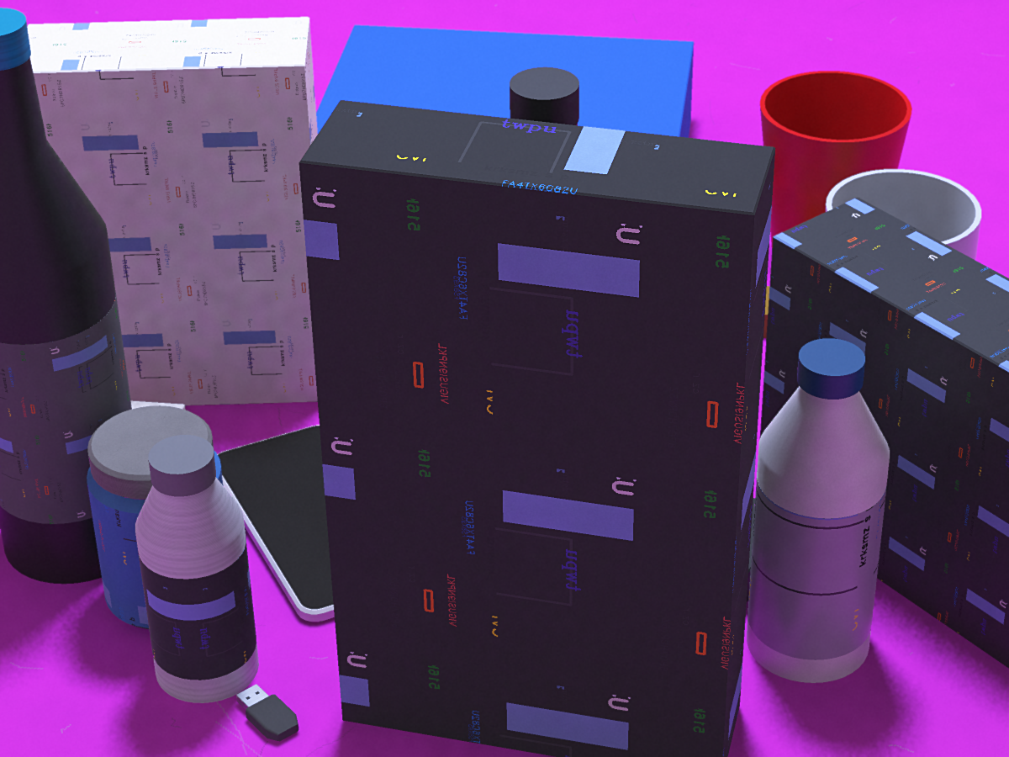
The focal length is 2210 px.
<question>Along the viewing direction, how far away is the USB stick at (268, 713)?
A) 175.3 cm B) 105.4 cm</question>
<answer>B)</answer>
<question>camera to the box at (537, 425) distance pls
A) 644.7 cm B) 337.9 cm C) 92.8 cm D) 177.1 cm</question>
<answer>C)</answer>
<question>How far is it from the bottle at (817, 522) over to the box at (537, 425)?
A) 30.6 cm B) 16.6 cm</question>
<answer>B)</answer>
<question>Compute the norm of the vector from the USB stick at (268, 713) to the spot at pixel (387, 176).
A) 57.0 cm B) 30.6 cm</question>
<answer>B)</answer>
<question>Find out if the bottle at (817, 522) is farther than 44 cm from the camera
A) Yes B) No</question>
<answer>A)</answer>
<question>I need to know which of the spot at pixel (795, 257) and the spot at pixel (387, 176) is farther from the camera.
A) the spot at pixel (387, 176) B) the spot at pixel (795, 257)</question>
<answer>B)</answer>
